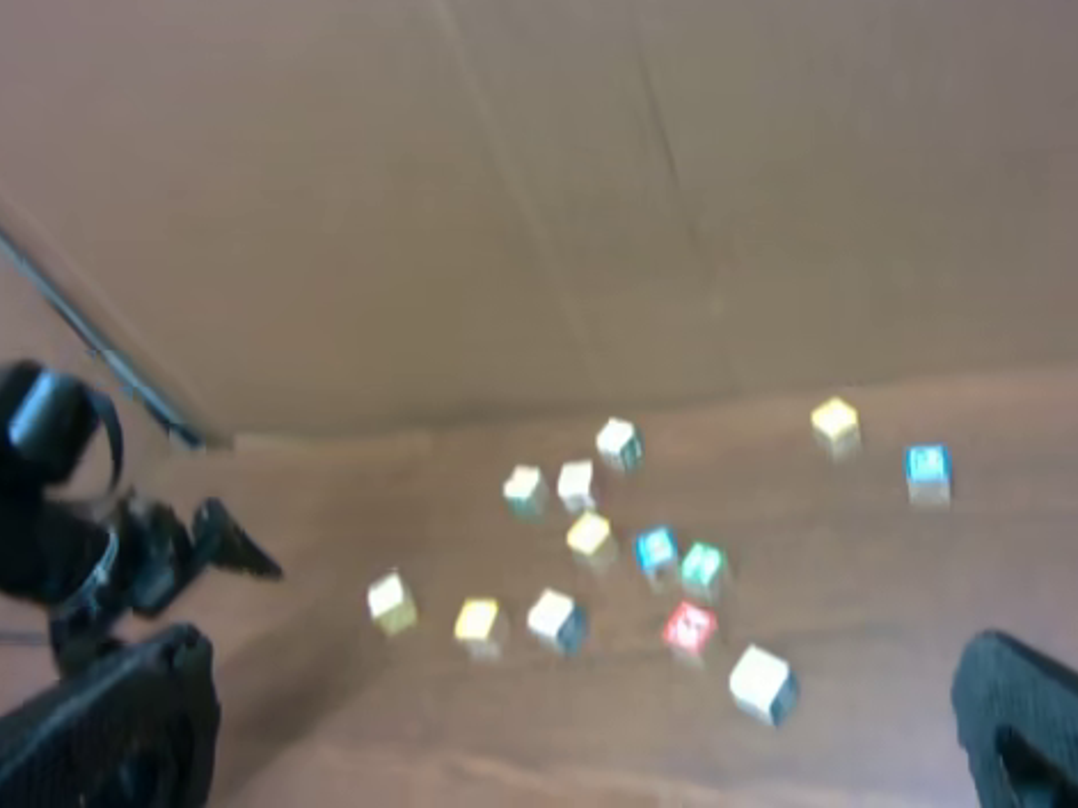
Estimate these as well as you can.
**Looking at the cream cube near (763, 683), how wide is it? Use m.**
0.045 m

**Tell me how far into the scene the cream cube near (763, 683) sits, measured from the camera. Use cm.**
48.8 cm

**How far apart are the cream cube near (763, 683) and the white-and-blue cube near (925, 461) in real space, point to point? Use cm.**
21.4 cm

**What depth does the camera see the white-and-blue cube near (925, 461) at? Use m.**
0.568 m

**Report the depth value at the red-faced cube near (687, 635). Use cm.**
53.3 cm

